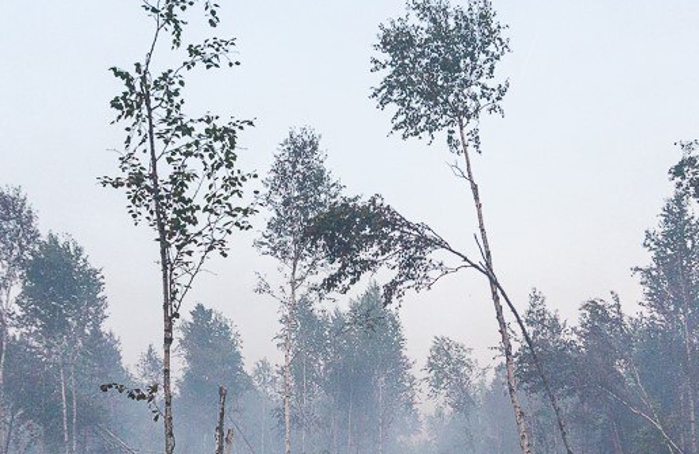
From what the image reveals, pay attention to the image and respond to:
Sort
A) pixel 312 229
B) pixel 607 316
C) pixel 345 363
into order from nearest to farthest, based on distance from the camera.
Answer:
pixel 312 229, pixel 607 316, pixel 345 363

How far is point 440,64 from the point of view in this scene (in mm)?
17674

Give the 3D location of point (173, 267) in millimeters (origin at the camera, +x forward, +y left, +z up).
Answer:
(10939, 3022, -778)

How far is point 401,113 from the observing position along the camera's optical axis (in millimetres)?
17897

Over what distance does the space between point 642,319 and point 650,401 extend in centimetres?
1092

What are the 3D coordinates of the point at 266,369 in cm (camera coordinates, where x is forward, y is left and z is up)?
(6359, 850, -1485)

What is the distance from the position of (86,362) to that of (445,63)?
29206 millimetres

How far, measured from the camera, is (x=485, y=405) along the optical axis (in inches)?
2461

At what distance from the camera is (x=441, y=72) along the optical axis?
1767cm

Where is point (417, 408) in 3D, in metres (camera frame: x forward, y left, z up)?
(76.80, -8.31, -22.89)

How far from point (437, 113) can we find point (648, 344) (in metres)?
24.3

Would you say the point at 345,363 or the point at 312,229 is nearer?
the point at 312,229

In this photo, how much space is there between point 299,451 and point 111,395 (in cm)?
2341

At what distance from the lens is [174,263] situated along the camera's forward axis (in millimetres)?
10952

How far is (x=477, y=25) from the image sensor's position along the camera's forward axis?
1768cm

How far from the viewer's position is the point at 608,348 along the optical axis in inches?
1148

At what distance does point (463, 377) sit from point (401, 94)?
1234 inches

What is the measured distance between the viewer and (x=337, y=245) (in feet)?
52.7

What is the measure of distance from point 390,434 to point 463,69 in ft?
208

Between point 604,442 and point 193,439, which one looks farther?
point 193,439

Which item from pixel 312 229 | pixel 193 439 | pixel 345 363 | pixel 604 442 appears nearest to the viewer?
pixel 312 229

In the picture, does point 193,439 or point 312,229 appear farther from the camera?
point 193,439

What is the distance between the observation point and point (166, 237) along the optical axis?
11011mm
